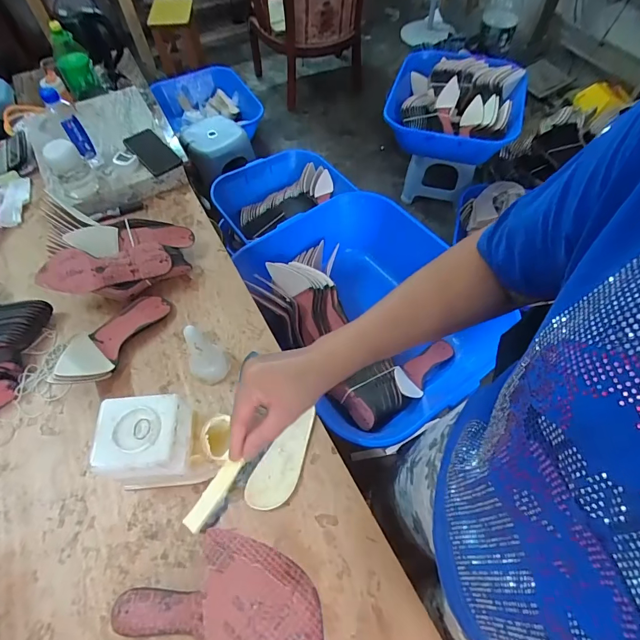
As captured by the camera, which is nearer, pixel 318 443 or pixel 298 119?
pixel 318 443

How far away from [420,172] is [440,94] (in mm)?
329

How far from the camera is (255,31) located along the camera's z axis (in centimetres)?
209.0

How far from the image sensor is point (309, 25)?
1789 millimetres

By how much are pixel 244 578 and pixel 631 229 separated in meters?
0.357

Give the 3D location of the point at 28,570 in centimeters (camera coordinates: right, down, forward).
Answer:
(-42.0, 36.1, 57.4)

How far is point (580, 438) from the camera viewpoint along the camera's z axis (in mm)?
195

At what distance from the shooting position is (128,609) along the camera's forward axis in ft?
1.767

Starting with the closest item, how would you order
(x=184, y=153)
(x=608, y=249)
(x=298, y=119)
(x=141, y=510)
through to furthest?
(x=608, y=249), (x=141, y=510), (x=184, y=153), (x=298, y=119)

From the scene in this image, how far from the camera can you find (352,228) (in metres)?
1.130

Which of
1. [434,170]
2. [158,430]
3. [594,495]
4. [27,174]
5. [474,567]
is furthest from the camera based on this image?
[434,170]

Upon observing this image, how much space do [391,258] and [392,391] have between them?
44.7 centimetres

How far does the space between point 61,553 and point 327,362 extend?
0.528m

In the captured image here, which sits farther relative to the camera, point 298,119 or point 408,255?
point 298,119

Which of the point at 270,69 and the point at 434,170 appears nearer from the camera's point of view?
the point at 434,170

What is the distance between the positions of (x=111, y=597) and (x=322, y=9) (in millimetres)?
2059

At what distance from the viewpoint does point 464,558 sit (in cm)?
31.7

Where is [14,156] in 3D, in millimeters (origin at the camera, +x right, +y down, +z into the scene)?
(-777, -416, 1012)

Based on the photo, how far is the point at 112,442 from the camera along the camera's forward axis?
545mm

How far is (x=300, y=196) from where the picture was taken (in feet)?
5.567

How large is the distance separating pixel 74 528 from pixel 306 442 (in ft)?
1.213

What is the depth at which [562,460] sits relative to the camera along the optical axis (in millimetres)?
208

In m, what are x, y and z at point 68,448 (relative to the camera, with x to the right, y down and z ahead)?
(-0.417, 0.213, 0.662)
